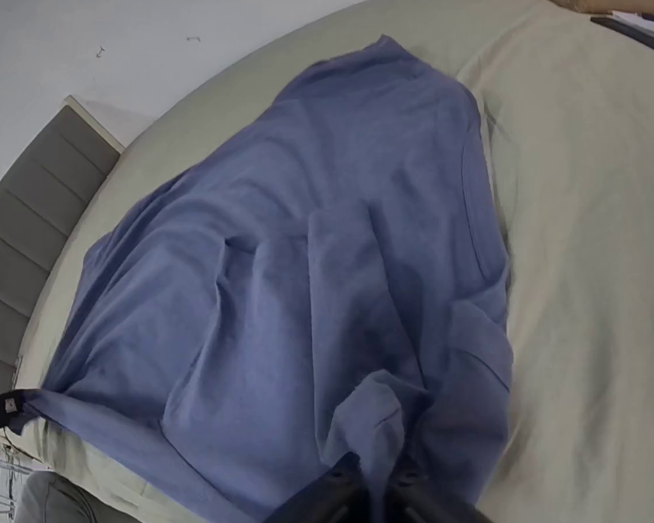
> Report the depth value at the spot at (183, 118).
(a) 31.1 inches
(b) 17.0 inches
(a)
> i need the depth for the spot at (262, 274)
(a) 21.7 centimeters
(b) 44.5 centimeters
(a)
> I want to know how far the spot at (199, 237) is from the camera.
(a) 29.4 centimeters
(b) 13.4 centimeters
(a)
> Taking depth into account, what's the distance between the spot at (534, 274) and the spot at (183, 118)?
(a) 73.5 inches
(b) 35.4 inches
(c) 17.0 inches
(b)
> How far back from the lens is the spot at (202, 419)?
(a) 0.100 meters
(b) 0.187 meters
(b)
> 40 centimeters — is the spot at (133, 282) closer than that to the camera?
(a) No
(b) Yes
(b)
